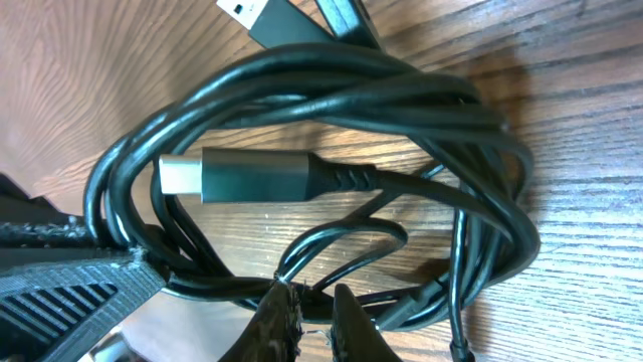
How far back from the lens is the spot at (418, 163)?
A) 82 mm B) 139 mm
B
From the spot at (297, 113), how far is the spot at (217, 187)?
24 mm
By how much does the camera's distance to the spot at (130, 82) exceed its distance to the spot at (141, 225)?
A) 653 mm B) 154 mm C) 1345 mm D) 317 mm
B
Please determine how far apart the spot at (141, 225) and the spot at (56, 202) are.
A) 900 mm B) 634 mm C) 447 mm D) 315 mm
B
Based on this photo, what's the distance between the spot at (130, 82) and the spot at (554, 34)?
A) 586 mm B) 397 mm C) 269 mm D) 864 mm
C
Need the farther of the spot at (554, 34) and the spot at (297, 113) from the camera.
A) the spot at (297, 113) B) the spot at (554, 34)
B
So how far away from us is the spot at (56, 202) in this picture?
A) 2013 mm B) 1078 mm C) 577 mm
C
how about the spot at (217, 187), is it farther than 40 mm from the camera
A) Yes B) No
A
